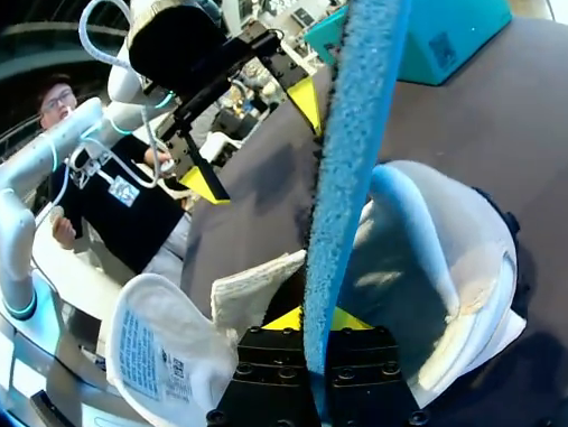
farthest of pixel <410, 47> and pixel <241, 86>: pixel <241, 86>
pixel <520, 175> distance from viewpoint: 0.110 meters
true distance pixel <520, 175> to pixel <410, 47>: 0.210 meters
pixel <418, 118> camera range: 0.231 meters
depth to pixel <315, 38>: 0.409 meters
range to pixel <266, 37>: 0.148 meters
distance from pixel <418, 118> to pixel <266, 37>: 0.195 meters
pixel <298, 28> camera distance: 4.949 meters
